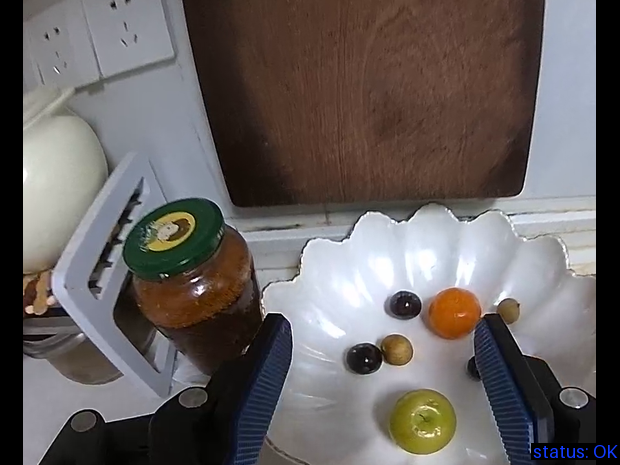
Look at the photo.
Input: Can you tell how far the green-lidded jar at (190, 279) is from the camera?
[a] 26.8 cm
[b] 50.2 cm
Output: a
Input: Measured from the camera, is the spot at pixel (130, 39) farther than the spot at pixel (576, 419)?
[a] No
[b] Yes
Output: b
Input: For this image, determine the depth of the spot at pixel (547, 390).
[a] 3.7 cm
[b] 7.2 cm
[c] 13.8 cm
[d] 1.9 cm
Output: b
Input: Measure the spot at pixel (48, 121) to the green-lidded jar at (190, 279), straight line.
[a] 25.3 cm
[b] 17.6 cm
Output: b
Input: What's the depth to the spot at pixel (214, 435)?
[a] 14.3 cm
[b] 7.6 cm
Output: b
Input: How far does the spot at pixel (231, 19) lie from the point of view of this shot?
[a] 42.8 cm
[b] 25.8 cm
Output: b
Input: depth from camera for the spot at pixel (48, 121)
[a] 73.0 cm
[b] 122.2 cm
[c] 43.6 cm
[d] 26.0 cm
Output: d
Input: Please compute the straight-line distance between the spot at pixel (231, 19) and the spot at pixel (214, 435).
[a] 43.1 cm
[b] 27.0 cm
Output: b
